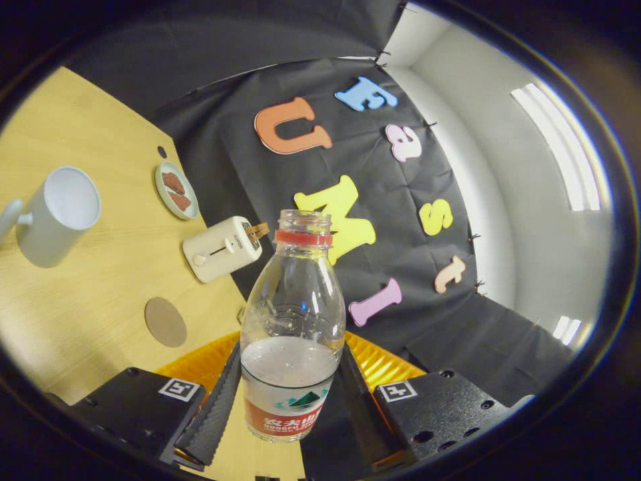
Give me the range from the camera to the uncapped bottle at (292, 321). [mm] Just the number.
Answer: 98
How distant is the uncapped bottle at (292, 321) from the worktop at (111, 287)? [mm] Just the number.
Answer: 302
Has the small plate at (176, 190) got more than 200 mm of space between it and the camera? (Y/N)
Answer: Y.
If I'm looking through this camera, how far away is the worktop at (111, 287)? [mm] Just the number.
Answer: 198
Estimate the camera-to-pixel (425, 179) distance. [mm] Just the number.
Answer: 1090
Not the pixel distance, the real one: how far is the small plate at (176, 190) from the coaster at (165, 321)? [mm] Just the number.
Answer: 482
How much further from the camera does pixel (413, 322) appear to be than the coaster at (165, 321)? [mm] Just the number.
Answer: 833
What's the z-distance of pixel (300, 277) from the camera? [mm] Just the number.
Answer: 105
